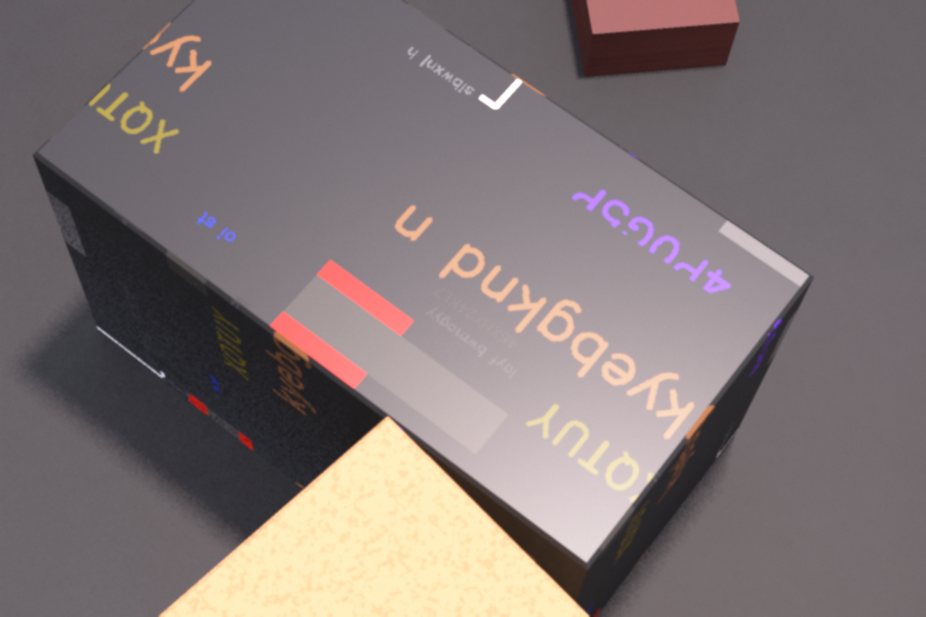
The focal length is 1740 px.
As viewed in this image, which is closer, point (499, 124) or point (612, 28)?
point (499, 124)

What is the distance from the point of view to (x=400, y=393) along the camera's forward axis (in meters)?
0.301

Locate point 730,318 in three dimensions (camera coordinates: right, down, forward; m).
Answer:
(0.048, 0.002, 0.310)

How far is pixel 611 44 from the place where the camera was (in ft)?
1.356

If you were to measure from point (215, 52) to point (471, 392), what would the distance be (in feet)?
0.275

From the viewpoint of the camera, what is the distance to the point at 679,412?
302mm

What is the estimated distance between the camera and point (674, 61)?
1.389 feet

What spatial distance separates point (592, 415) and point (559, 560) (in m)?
0.026

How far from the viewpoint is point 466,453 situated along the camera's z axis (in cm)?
29.7

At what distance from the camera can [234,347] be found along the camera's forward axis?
0.328 meters

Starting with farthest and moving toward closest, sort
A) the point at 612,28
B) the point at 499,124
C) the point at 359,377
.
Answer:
the point at 612,28 > the point at 499,124 > the point at 359,377

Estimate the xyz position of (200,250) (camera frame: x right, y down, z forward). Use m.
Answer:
(-0.047, -0.010, 0.312)

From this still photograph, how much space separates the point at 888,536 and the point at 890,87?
115 mm

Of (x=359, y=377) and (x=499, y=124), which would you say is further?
(x=499, y=124)

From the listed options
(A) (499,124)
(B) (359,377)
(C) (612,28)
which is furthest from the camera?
(C) (612,28)

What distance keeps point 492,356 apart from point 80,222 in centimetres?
8.6

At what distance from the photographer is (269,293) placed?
0.309m

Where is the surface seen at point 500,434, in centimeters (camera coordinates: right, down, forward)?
(0.6, 2.2, 29.9)

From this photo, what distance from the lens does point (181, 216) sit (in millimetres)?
314

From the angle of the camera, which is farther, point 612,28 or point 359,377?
point 612,28

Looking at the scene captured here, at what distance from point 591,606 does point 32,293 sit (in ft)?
0.484

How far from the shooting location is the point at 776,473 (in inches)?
15.09

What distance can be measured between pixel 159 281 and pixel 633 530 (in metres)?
0.100
